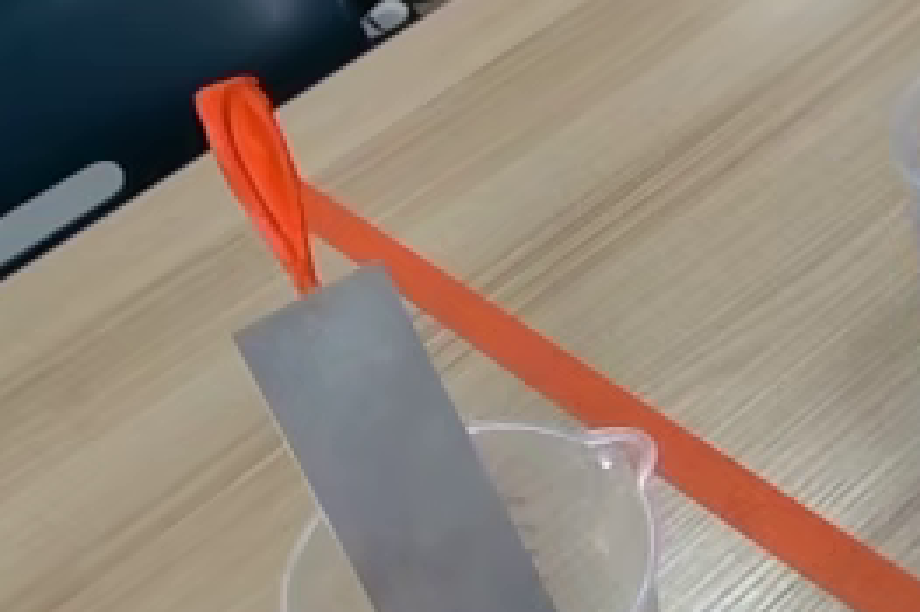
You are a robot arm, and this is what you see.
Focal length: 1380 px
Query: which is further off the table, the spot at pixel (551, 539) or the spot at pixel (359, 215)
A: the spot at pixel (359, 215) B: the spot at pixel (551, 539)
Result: B: the spot at pixel (551, 539)
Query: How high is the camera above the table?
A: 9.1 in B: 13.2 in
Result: B: 13.2 in
